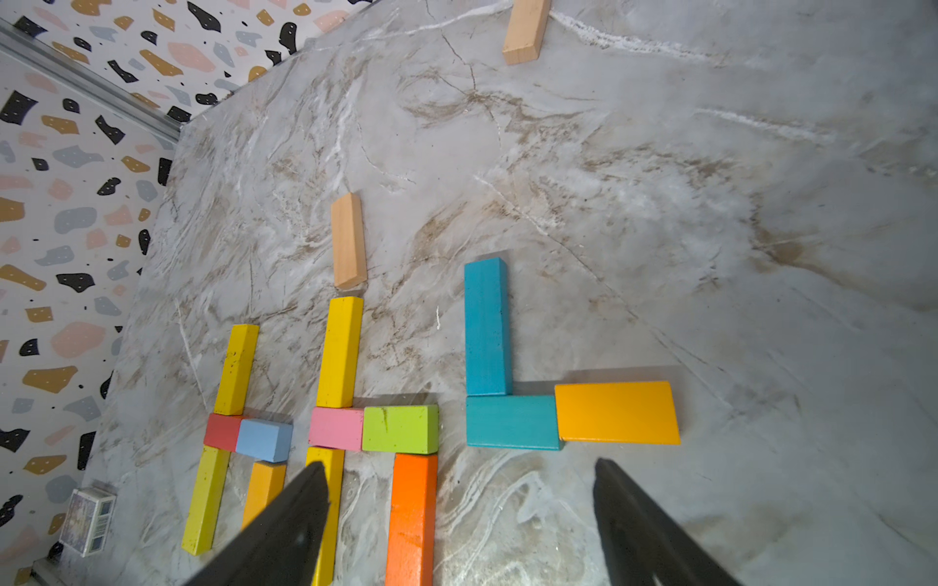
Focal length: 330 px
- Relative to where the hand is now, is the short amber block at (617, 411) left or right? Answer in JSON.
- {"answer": "right"}
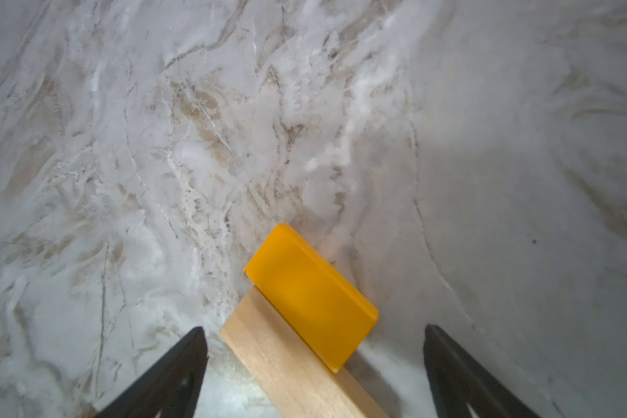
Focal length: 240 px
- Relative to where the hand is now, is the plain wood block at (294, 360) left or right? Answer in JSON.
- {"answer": "left"}
